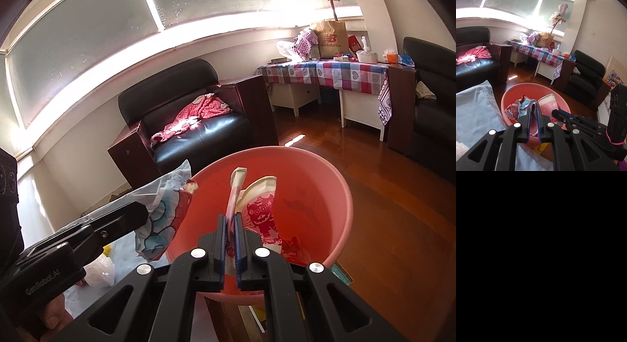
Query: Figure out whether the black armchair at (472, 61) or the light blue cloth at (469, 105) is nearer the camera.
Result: The light blue cloth
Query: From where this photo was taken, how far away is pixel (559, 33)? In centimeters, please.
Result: Roughly 162.0cm
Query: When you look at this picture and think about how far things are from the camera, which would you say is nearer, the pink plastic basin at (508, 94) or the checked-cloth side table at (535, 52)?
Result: The pink plastic basin
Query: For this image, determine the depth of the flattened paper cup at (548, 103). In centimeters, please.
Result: Roughly 18.4cm
